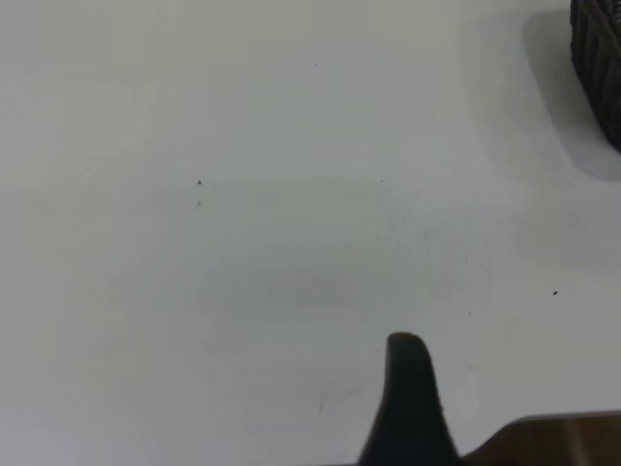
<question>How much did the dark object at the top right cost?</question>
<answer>Can't tell from the photo.</answer>
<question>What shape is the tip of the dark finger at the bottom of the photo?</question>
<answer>Narrow and rounded.</answer>
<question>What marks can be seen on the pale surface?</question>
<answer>It has a few small dark specks and some faint scuffs scattered across it.</answer>
<question>camera to pixel (546, 114) distance pls
Give it in metres. Number only.</question>
<answer>0.540</answer>
